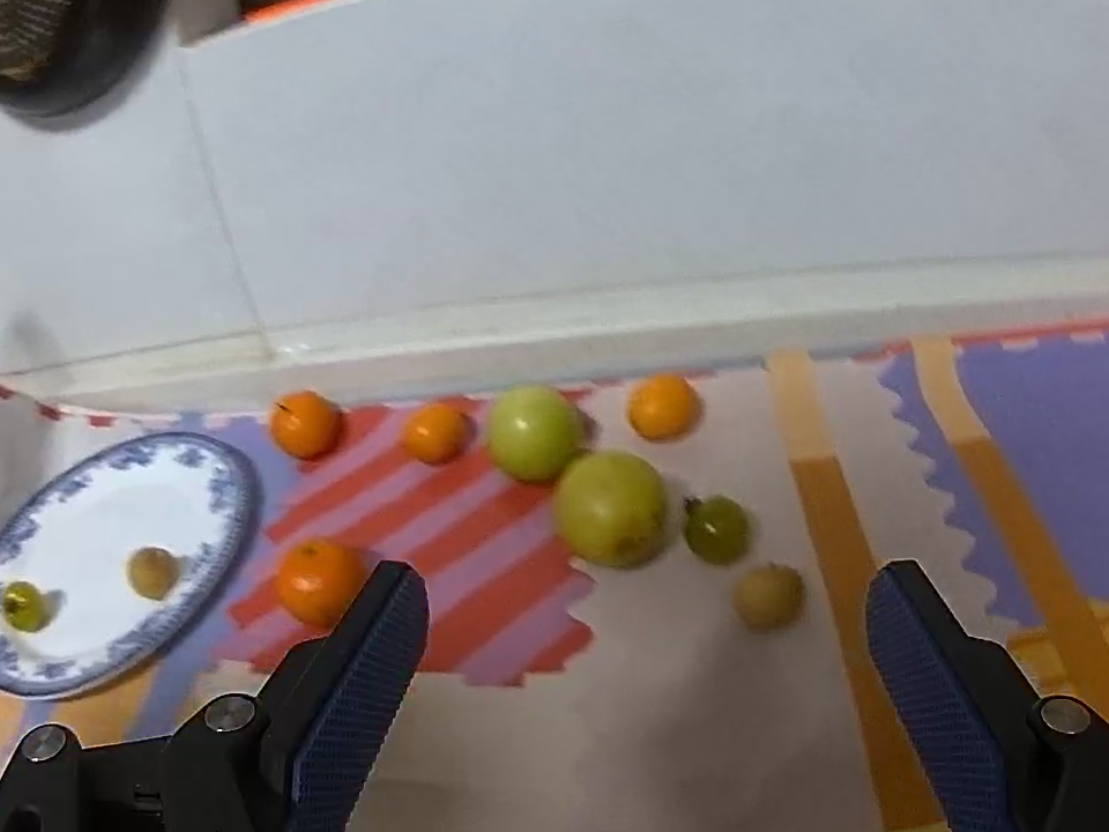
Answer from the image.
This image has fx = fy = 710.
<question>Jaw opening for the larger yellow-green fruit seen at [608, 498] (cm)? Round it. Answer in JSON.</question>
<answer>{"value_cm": 5}</answer>
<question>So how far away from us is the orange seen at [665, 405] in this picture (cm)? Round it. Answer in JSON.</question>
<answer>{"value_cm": 37}</answer>
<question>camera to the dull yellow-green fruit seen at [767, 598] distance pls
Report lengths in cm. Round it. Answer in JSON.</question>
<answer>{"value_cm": 26}</answer>
